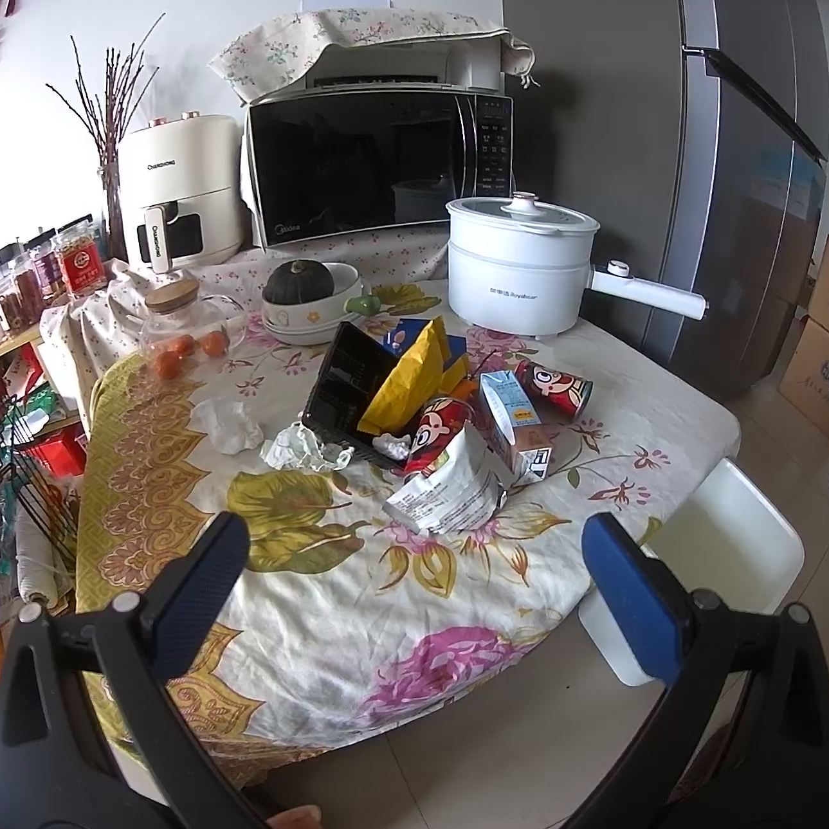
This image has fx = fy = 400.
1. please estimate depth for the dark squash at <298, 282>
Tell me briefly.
Roughly 50.9cm from the viewpoint.
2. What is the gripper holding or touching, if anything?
Nothing; its jaws are open and empty.
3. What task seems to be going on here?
It looks like rubbish is being cleared off the table, probably into the bin.
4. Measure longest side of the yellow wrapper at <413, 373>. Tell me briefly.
Probably 11.6cm.
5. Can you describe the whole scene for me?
A table with a floral cloth stands in a home, with a microwave, a white air fryer and a white electric pot toward the back. Empty packaging, cans, a carton and crumpled tissues lie in the middle, near some bowls and a glass jug. A tall grey fridge is behind the table, and a pale open bin is beside it on the right.
